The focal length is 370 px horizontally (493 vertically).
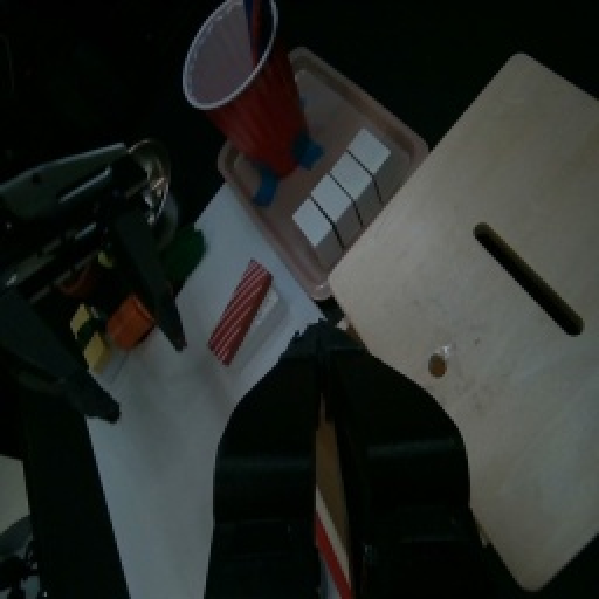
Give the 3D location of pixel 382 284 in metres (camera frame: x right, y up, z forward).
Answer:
(0.046, 0.006, 0.207)

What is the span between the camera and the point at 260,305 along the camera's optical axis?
0.345 m

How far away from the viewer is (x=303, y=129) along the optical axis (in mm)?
381

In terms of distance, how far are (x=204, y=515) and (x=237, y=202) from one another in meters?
0.254

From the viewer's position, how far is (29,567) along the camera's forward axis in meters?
0.419

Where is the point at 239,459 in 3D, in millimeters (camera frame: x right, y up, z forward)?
(-12, -24, 72)

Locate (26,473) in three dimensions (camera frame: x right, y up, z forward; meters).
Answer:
(-0.354, -0.170, 0.468)

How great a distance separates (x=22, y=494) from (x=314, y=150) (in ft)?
1.583

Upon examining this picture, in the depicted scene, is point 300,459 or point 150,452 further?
point 150,452

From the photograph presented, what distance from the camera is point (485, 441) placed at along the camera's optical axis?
16.4cm

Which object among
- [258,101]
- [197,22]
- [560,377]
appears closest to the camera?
[560,377]

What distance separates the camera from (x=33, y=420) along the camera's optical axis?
1.620 feet

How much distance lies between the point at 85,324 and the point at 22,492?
185 mm

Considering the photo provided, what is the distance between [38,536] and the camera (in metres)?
0.426

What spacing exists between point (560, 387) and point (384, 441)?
0.418ft

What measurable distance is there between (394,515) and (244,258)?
349mm

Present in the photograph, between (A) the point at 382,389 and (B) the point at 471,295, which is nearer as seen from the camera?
(A) the point at 382,389

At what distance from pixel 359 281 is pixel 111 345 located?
35.0 cm

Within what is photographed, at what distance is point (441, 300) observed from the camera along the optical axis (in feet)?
0.623

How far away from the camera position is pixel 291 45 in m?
0.478

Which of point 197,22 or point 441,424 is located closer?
point 441,424

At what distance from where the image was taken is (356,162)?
325mm

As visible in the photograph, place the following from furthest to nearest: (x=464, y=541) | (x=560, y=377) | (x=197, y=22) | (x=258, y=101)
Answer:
(x=197, y=22), (x=258, y=101), (x=560, y=377), (x=464, y=541)
